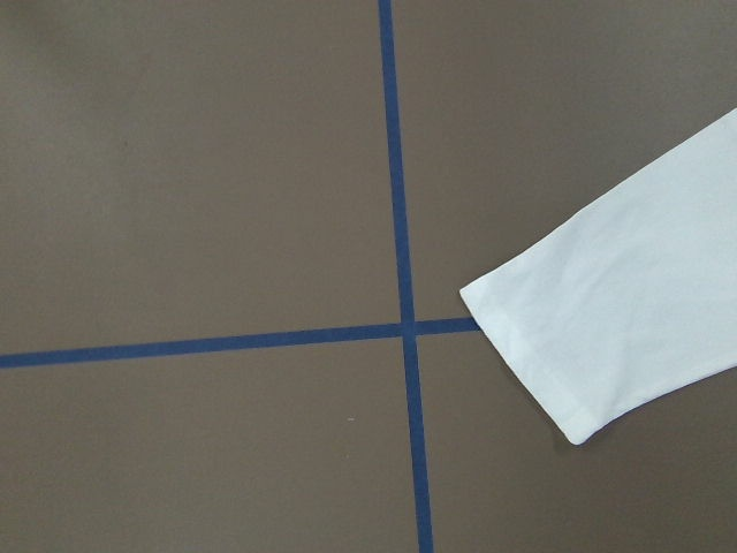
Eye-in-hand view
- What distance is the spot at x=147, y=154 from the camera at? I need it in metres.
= 0.407
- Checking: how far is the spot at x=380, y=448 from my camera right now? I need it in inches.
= 14.6
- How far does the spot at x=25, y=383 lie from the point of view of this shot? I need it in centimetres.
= 39.3
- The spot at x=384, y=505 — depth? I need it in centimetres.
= 36.6
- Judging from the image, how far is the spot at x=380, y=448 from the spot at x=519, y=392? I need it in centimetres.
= 10.4
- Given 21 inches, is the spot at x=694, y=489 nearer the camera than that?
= yes
